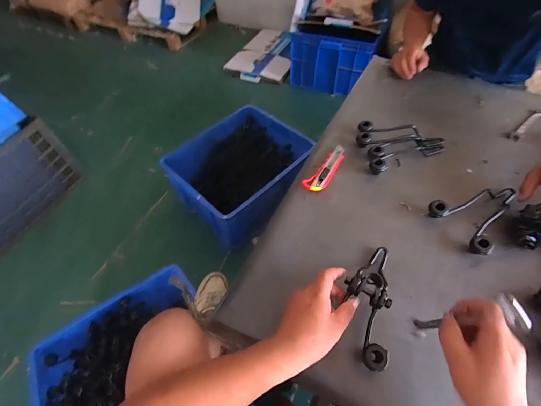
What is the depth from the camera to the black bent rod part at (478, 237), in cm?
54.4
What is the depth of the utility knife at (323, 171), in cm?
61.2
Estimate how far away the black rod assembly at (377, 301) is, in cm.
43.1
